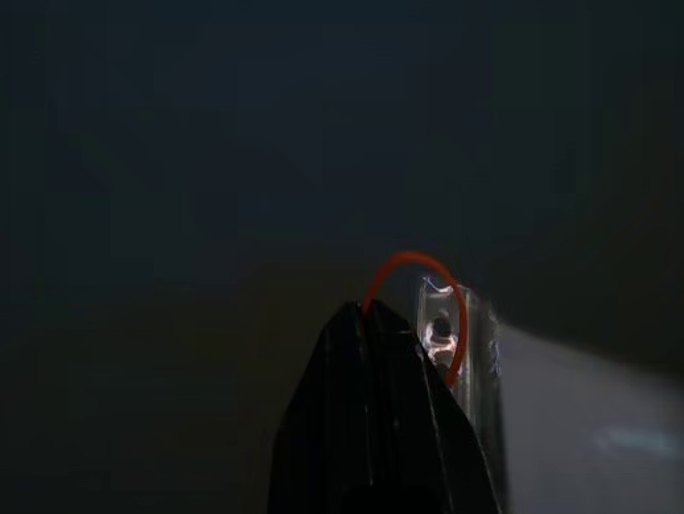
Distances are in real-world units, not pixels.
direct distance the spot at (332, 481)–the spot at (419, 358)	25 millimeters
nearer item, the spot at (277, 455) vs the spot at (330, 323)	the spot at (277, 455)
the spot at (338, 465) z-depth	68 millimeters
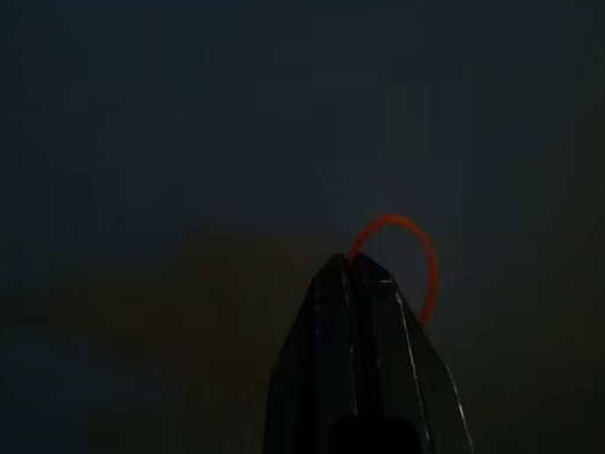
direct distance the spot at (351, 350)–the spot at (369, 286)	19 millimeters
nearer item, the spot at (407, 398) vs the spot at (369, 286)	the spot at (407, 398)
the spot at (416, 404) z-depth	67 millimeters
